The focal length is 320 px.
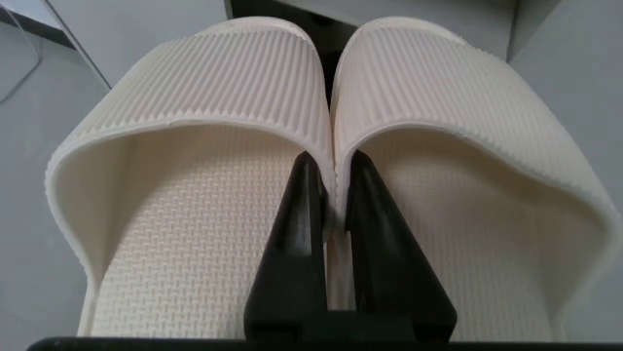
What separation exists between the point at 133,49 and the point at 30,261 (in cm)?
71.8

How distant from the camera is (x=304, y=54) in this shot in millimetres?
152

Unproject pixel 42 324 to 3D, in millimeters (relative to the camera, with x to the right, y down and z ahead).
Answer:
(-630, 352, 747)

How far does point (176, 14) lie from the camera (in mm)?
342

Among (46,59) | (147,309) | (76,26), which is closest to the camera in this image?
(147,309)

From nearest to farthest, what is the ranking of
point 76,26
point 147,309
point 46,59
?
point 147,309 < point 76,26 < point 46,59

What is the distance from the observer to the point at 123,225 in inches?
5.50

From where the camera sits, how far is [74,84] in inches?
40.62

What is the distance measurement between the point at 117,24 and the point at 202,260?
1.302ft

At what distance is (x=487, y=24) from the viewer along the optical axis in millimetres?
341

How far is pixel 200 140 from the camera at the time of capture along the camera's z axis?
0.497ft

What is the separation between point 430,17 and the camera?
0.34m

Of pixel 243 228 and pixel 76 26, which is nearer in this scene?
pixel 243 228

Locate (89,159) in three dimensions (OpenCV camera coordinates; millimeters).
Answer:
(-84, -6, 121)

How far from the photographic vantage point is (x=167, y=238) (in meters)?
0.14

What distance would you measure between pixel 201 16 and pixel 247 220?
0.941 ft

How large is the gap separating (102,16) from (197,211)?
15.05 inches

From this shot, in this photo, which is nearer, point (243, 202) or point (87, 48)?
point (243, 202)

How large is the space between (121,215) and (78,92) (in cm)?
113.7

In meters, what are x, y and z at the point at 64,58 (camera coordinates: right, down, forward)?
(-0.830, -0.393, 1.072)

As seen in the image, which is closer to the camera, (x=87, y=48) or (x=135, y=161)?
(x=135, y=161)

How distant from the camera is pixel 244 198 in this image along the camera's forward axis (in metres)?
0.14
